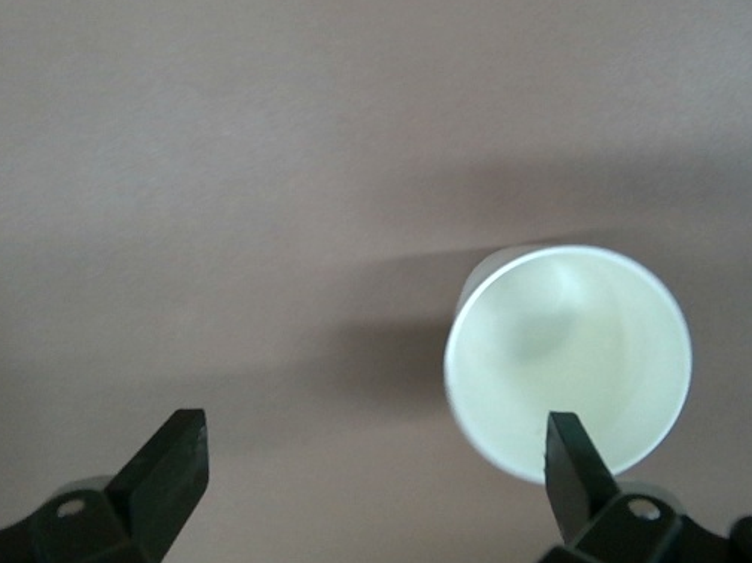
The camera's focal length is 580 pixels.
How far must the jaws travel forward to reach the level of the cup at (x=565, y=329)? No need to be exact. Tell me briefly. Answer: 10 centimetres forward.
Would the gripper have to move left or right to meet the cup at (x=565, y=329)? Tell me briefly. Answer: For the cup at (x=565, y=329), it's right.
